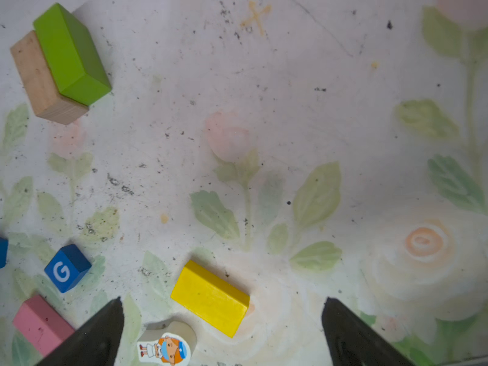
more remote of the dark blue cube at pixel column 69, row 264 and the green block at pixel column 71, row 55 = dark blue cube
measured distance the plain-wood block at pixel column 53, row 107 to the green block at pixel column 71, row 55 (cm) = 4.3
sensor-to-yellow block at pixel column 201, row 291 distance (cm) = 16.8
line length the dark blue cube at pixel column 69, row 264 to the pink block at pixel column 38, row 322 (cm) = 7.0
